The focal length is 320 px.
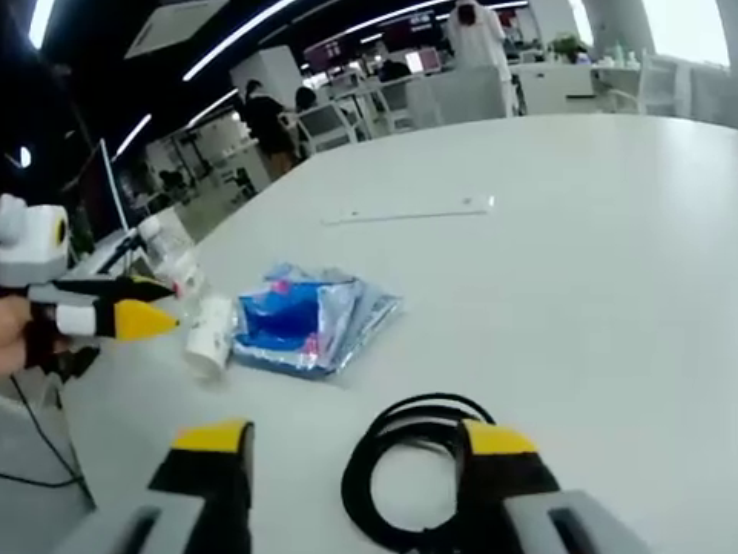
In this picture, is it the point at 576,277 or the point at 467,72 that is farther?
the point at 467,72

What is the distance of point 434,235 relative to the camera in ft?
1.370

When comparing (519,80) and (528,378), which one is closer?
(528,378)

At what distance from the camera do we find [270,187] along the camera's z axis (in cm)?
101.0

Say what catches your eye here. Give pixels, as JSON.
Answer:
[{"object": "cable", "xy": [418, 473]}]

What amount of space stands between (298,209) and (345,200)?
0.436 feet

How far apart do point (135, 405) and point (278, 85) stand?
5.824 metres

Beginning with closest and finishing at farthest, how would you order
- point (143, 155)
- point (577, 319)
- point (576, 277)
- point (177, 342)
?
1. point (577, 319)
2. point (576, 277)
3. point (177, 342)
4. point (143, 155)

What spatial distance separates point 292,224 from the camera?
25.06 inches

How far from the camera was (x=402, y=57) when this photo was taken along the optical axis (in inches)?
106.31

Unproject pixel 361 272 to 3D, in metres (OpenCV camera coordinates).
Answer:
(-0.010, -0.006, 0.406)

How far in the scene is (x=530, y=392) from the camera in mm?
203

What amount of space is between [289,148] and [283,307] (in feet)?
11.611

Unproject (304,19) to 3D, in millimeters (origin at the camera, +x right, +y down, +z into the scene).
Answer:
(-1039, -4514, 4193)

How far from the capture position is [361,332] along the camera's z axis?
11.26 inches

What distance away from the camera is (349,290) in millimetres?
312

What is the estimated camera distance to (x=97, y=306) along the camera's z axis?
16.3cm

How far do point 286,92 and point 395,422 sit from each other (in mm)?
5896
